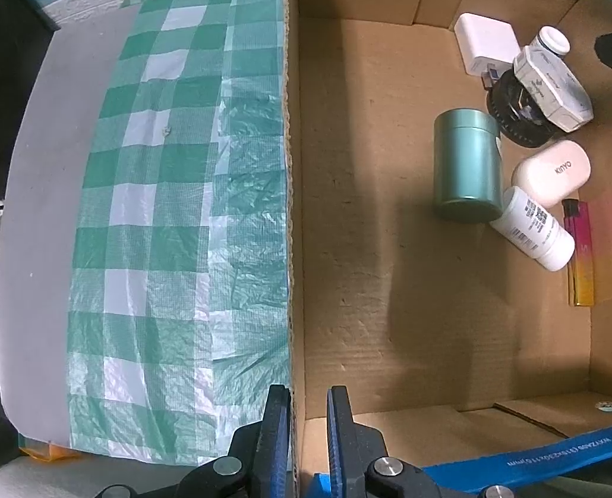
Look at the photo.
Prompt: What depth does the camera see the spot at pixel (124,156) at? Measure in cm. No need to be exact. Just the number.
Response: 24

Prompt: Tell me whether the spot at pixel (206,139) is closer to the camera than the spot at pixel (485,134). Answer yes or no.
Response: No.

Prompt: Give a pixel on the pink-yellow lighter, and its distance along the optical axis in cm.
Response: (580,257), 21 centimetres

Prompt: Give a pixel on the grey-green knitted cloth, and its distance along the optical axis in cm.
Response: No grey-green knitted cloth in view.

Prompt: What is the distance between the camera and the open cardboard box near (344,257)? Measure in cm. No need to be exact. Just the number.
Response: 22

